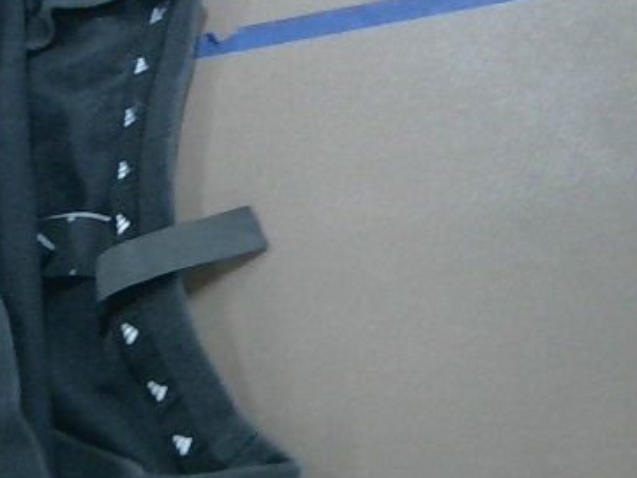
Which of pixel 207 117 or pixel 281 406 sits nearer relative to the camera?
pixel 281 406

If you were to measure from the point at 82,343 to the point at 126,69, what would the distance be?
10.0 centimetres

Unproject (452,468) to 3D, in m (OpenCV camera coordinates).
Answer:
(0.038, 0.064, 0.229)

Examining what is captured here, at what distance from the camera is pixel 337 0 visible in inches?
11.43

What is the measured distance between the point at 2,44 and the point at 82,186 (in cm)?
6.0

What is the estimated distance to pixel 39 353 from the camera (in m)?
0.24

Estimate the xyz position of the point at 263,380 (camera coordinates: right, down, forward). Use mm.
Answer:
(-17, 43, 245)

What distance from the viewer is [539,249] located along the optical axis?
24.8cm

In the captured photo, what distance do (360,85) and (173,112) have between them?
0.06 m

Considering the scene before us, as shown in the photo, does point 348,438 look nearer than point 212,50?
Yes

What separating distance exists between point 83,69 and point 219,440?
0.464 ft

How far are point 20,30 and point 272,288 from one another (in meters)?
0.13

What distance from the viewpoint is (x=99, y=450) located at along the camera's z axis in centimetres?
23.6

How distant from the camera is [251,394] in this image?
0.24m

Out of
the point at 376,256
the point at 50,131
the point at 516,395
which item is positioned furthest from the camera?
the point at 50,131

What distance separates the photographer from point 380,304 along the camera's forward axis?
0.25 meters

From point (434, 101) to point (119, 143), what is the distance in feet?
0.35

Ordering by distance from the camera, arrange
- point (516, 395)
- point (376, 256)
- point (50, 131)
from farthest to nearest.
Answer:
point (50, 131)
point (376, 256)
point (516, 395)

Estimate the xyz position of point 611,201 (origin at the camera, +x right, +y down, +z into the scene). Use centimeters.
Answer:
(8.9, -1.1, 25.1)

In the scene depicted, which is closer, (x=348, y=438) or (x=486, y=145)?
(x=348, y=438)

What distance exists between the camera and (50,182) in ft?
0.90

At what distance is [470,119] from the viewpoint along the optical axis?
0.876ft

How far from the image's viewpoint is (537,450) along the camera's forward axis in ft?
0.75
